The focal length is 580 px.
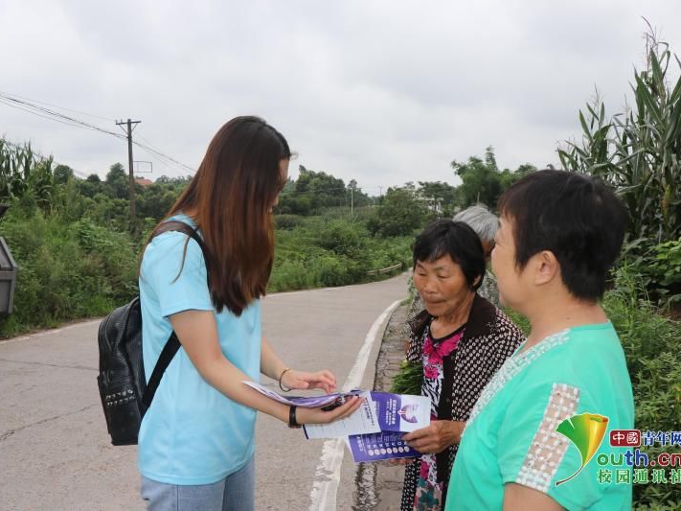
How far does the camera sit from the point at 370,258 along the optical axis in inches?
1088

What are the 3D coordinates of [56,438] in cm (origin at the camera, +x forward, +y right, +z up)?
(430, -211, -136)

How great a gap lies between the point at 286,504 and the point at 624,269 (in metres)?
3.70

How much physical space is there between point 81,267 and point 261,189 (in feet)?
31.9

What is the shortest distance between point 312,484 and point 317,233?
2742cm

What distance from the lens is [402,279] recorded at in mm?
26627

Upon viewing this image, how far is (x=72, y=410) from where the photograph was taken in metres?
4.90

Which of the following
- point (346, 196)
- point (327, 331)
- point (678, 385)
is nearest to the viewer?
point (678, 385)

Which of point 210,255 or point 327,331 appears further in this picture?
point 327,331

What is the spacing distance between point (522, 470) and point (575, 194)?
0.54 metres

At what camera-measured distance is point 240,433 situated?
66.3 inches

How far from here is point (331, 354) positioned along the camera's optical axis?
7.63 metres

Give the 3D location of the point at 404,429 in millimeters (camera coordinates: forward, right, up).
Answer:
(1835, 201, -546)

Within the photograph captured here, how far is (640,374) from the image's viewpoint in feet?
10.8

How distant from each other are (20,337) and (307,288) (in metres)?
12.8

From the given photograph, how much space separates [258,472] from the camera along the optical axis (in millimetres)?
3886

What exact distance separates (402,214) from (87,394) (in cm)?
4191

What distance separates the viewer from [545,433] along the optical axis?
1.04 metres

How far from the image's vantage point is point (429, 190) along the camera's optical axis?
56.1 m

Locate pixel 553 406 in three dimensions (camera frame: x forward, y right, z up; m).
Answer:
(1.04, 0.38, -0.27)

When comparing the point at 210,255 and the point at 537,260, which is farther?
the point at 210,255

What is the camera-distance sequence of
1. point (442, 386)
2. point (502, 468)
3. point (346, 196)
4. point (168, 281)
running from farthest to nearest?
point (346, 196), point (442, 386), point (168, 281), point (502, 468)

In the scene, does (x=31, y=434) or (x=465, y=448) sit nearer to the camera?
(x=465, y=448)
